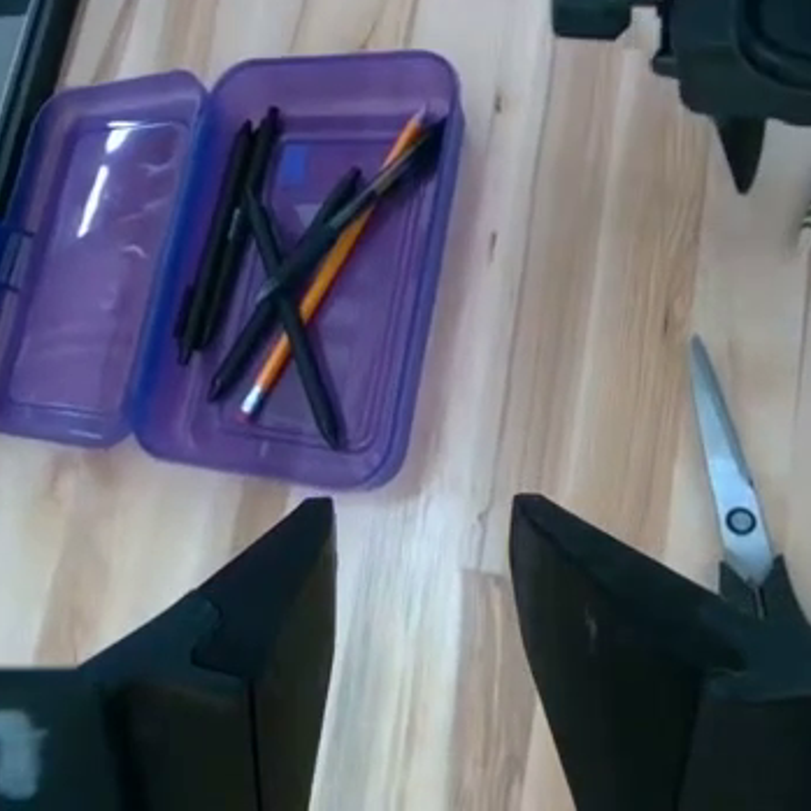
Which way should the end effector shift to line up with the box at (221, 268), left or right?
For the box at (221, 268), it's left.
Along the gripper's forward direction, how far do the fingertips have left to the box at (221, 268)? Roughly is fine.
31 cm forward.
